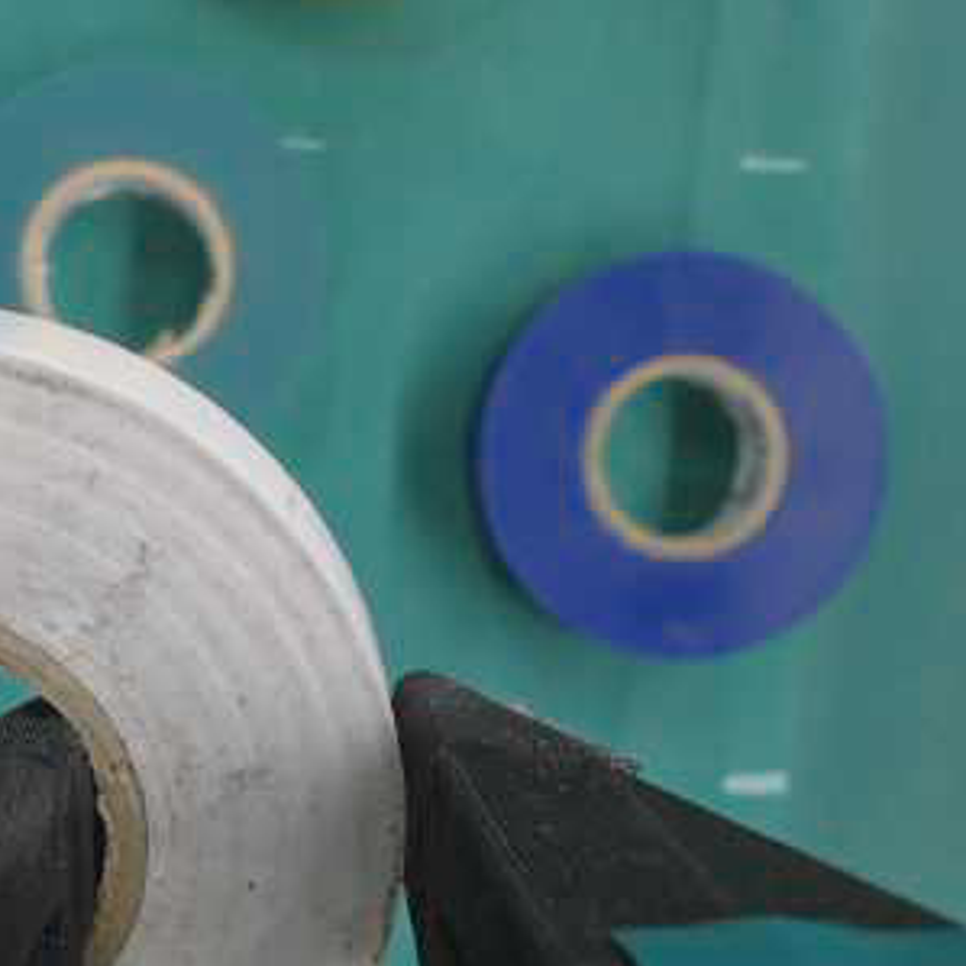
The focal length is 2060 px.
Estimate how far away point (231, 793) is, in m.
0.148
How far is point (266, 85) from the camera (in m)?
0.389
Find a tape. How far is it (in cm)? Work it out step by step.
Pixel: (718, 324)
Endpoints: (479, 453), (883, 453)
Size in pixels = 883 - 479 = 404 px
Physical size ~ 7.5 cm
Depth = focal length * physical size / size in pixels = 2060 * 7.5 / 404 = 38.2 cm
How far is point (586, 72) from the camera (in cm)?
39.3
